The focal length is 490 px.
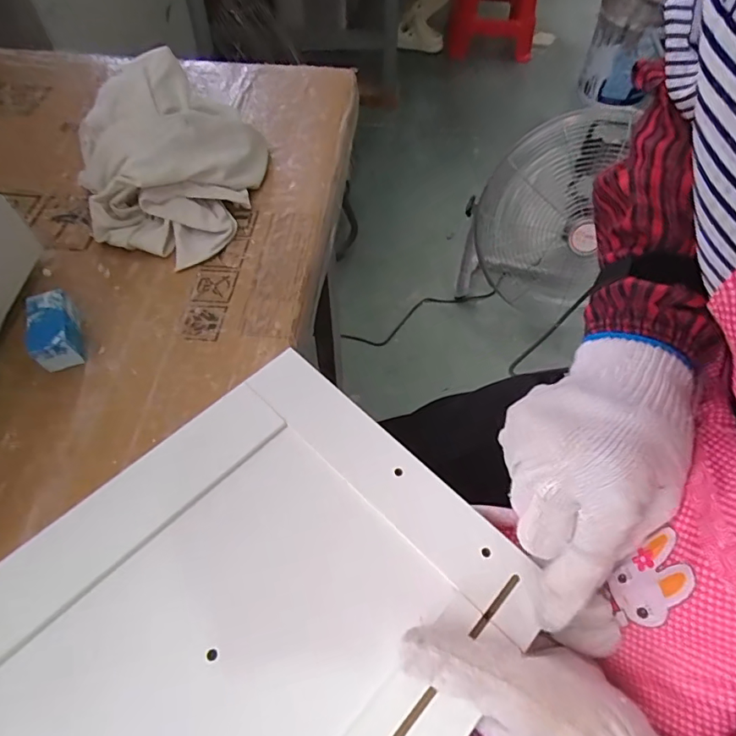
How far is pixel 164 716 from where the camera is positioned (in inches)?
8.61

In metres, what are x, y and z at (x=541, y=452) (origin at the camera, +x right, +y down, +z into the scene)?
(0.085, 0.041, 0.242)

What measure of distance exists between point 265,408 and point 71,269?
8.34 inches

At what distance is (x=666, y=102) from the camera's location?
290 mm

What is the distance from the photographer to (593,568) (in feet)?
0.749

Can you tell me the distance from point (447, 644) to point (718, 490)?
14.8cm

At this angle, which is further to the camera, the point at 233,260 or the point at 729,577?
the point at 233,260

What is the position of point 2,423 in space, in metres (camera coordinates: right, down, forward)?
(-0.229, 0.035, 0.308)

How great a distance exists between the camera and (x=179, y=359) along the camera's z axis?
0.342 metres

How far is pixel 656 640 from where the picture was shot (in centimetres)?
24.2

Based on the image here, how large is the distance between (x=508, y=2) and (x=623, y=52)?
733 mm

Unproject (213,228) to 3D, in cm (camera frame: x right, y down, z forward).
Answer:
(-12.6, -11.4, 40.2)

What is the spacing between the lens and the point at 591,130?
106.0cm

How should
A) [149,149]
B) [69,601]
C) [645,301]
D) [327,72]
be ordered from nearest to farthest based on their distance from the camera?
1. [69,601]
2. [645,301]
3. [149,149]
4. [327,72]

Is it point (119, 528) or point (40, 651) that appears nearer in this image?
point (40, 651)

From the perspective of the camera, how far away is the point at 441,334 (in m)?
1.353

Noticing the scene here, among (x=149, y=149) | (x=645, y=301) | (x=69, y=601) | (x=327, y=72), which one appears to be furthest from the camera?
(x=327, y=72)

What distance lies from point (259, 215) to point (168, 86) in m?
0.121

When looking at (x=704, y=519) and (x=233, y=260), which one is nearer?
(x=704, y=519)

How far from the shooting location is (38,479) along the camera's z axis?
0.945 ft

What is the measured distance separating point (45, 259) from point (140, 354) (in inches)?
5.06

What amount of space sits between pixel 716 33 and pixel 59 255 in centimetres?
42.7

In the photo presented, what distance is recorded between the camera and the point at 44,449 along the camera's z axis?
299 millimetres
